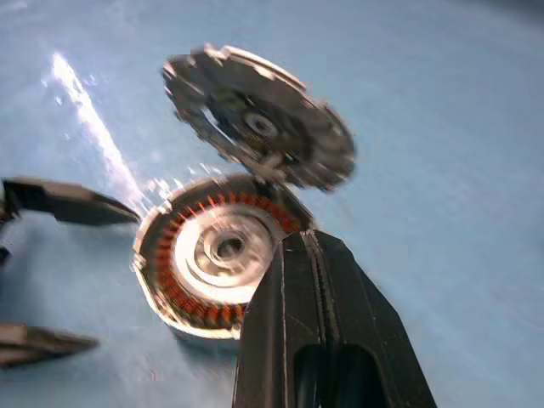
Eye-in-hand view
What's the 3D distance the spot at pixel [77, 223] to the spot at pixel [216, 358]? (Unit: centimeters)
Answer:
Between the spot at pixel [77, 223] and the spot at pixel [216, 358], the distance is 12.3 cm.
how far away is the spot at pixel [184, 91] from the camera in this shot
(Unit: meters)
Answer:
The estimated depth of the spot at pixel [184, 91] from the camera is 0.146 m.
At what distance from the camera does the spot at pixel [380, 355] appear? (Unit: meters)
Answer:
The spot at pixel [380, 355] appears at a camera distance of 0.060 m.
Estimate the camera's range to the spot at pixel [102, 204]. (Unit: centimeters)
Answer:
From the lens, the spot at pixel [102, 204] is about 20.1 cm away.
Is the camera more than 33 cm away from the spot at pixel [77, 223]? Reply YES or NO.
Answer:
NO.
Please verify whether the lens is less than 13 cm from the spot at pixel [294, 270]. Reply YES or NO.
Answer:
YES.
